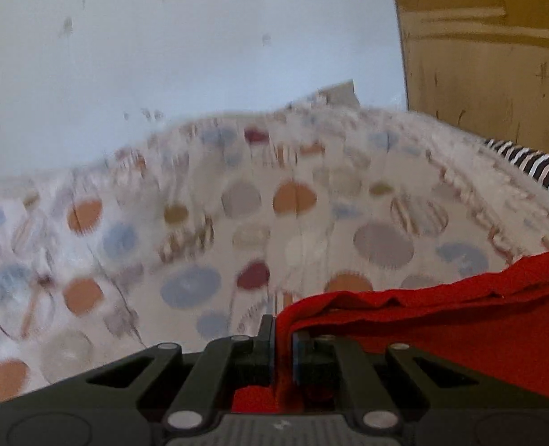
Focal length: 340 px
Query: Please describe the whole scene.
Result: A pale cloth patterned with coloured spots and leafy sprigs covers a wide area, with plain red fabric in front of it. Behind are a pale wall and a wooden surface at the upper right, and something with black and white stripes shows at the right edge. Dark gripper parts are at the bottom of the view.
Query: Depth estimate for the wooden wardrobe at (525, 65), please.
Result: 677 mm
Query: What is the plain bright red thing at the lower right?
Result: A piece of red fabric
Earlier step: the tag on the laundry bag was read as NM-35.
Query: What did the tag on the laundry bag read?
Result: The laundry bag's tag read NM-35.
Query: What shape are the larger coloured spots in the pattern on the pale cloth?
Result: They are round or slightly oval.
Query: Is the spot at pixel (257, 321) farther from the camera than the spot at pixel (442, 5), or is it the other way around?
Result: the spot at pixel (442, 5)
Query: How much distance separates the camera from the pale wall at (144, 21)?
Result: 1036 mm
Query: Guess how far the bedspread at (234, 223) is from the lens.
Result: 423 mm
